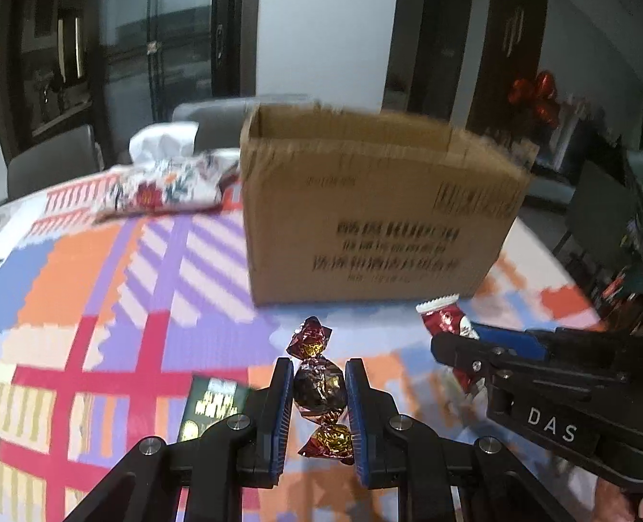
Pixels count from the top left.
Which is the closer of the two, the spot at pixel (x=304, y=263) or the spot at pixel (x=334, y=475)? The spot at pixel (x=334, y=475).
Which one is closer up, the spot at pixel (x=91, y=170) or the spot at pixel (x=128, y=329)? The spot at pixel (x=128, y=329).
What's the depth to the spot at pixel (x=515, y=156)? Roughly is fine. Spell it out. Two hundred six centimetres.
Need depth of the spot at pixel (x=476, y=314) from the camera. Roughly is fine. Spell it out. Twenty-eight centimetres.
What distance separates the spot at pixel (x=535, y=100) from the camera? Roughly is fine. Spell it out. One hundred eighty centimetres.
